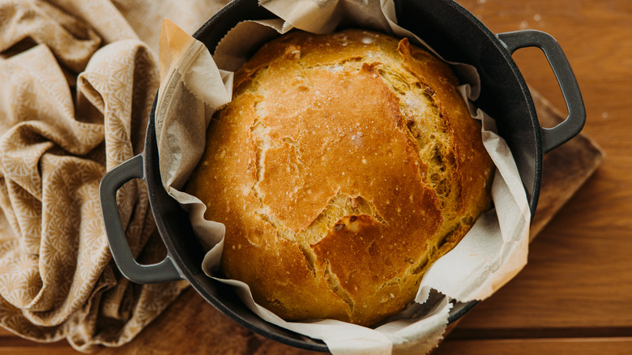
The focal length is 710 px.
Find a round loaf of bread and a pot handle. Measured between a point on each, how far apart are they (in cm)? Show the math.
Round loaf of bread: at (340, 173), depth ≈ 45.6 cm
Pot handle: at (118, 232), depth ≈ 46.1 cm
Offset across the image ≈ 14.9 cm
Depth offset = 46.1 − 45.6 = 0.5 cm
Distance = √(offset across the image² + depth offset²) = √(14.9² + 0.5²) = 14.9 cm
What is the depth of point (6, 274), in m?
0.551
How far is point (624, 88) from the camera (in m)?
0.611
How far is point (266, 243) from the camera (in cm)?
46.5
